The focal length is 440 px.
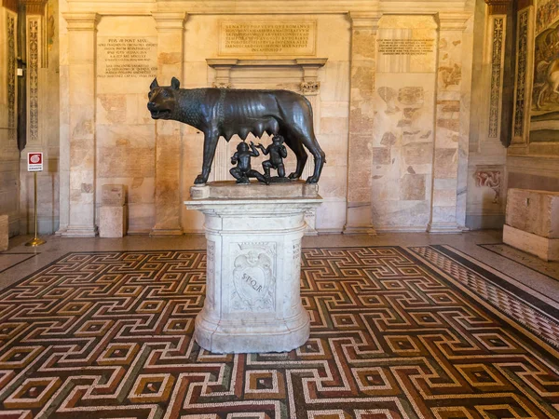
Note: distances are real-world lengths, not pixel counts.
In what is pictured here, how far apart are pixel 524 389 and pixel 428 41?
7382 mm

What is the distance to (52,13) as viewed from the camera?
904 centimetres

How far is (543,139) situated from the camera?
8391mm

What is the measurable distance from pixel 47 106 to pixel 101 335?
685cm

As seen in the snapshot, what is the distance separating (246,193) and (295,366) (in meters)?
1.44

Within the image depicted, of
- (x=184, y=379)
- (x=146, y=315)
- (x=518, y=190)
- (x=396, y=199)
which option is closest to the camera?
(x=184, y=379)

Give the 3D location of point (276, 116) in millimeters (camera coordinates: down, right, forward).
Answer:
(-801, -28, 3803)

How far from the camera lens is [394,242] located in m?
8.00

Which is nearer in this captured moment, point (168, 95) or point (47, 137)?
point (168, 95)

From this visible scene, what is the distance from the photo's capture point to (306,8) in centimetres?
850

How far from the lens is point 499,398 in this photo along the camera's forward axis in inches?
119

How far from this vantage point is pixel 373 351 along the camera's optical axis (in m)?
3.72

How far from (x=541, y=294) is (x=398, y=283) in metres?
1.63

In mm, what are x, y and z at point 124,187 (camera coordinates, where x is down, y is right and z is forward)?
(-432, -3058, 8680)

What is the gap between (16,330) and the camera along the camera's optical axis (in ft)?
13.5

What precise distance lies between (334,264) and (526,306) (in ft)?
8.25

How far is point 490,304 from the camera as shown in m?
4.86

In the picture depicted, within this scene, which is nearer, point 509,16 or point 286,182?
point 286,182

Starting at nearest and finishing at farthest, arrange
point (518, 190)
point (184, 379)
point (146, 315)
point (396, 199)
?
point (184, 379) < point (146, 315) < point (518, 190) < point (396, 199)

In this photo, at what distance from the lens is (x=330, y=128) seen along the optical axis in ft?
28.7

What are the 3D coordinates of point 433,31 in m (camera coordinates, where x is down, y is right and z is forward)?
(-3.55, 3.07, 8.76)

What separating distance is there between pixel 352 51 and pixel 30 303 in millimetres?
6925

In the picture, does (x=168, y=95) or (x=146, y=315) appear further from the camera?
(x=146, y=315)
